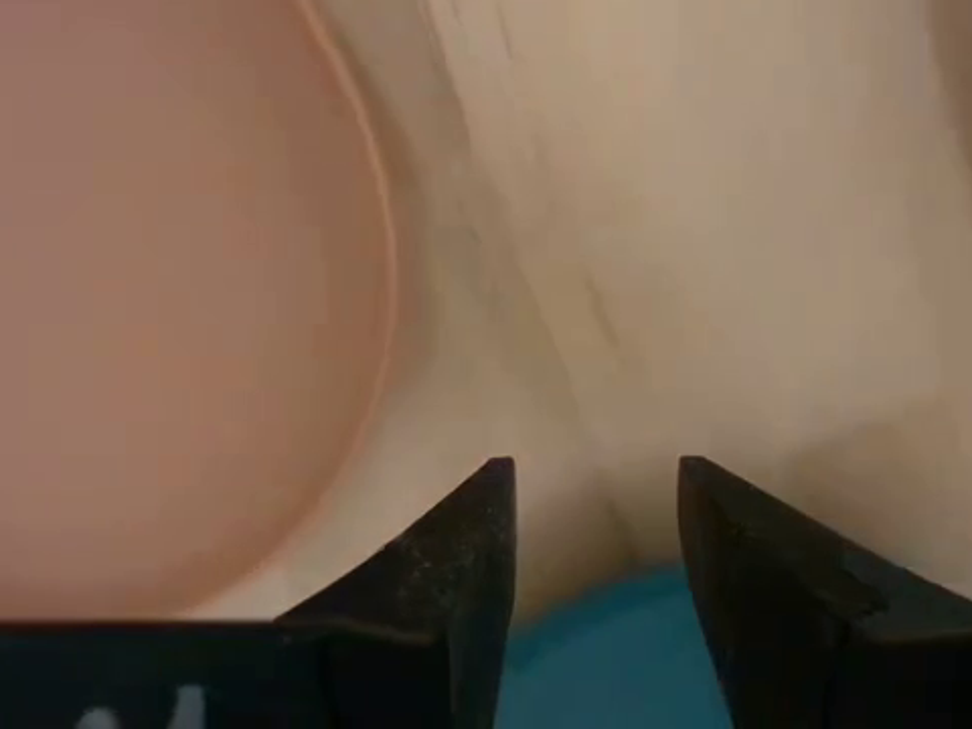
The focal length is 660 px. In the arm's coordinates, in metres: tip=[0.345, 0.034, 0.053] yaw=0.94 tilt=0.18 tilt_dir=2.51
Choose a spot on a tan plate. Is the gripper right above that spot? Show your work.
Tan plate: at (104, 304)
Going straight down, the gripper lands at: (585, 398)
Offset right in the picture: about -0.119 m
Offset up in the picture: about 0.024 m
Picture right, in the arm's axes = (cos(yaw), sin(yaw)) = (cos(0.94), sin(0.94)) = (0.590, 0.808)
Picture up, in the arm's axes = (-sin(yaw), cos(yaw)) = (-0.808, 0.590)
Move = offset right * picture right + offset up * picture up = -0.119 * (0.590, 0.808) + 0.024 * (-0.808, 0.590) = (-0.090, -0.082) m
Goal = tip + move = (0.345, 0.034) + (-0.090, -0.082) = (0.255, -0.048) m
Distance to move = sqrt((-0.090)^2 + (-0.082)^2) = 0.122 m
Lined up (within 0.02 m)? 0.122 >= 0.02, so no
